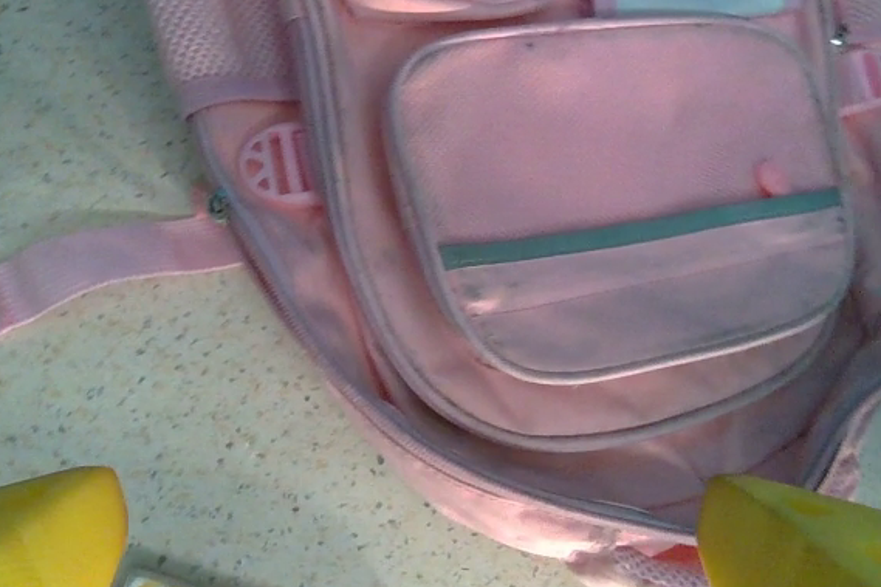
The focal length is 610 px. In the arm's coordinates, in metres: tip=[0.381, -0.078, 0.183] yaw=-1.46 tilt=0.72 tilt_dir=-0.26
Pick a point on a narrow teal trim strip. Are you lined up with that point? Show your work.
Narrow teal trim strip: pixel (553, 245)
Spot straight below the gripper: (287, 439)
Error right in the picture: about 0.093 m
Error up in the picture: about 0.076 m
Picture right, in the arm's axes = (cos(yaw), sin(yaw)) = (cos(-1.46), sin(-1.46)) = (0.111, -0.994)
Picture up, in the arm's axes = (-sin(yaw), cos(yaw)) = (0.994, 0.111)
Move = error right * picture right + error up * picture up = 0.093 * (0.111, -0.994) + 0.076 * (0.994, 0.111) = (0.086, -0.084) m
Target = tip + move = (0.381, -0.078) + (0.086, -0.084) = (0.467, -0.162) m
Length of the move = sqrt(0.086^2 + (-0.084)^2) = 0.120 m
Lined up (within 0.02 m)? 0.120 >= 0.02, so no
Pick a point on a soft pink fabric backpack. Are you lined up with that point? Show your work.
Soft pink fabric backpack: pixel (550, 169)
Spot straight below the gripper: (287, 439)
Error right in the picture: about 0.094 m
Error up in the picture: about 0.108 m
Picture right, in the arm's axes = (cos(yaw), sin(yaw)) = (cos(-1.46), sin(-1.46)) = (0.111, -0.994)
Picture up, in the arm's axes = (-sin(yaw), cos(yaw)) = (0.994, 0.111)
Move = error right * picture right + error up * picture up = 0.094 * (0.111, -0.994) + 0.108 * (0.994, 0.111) = (0.118, -0.081) m
Target = tip + move = (0.381, -0.078) + (0.118, -0.081) = (0.499, -0.159) m
Length of the move = sqrt(0.118^2 + (-0.081)^2) = 0.143 m
Lined up (within 0.02 m)? 0.143 >= 0.02, so no
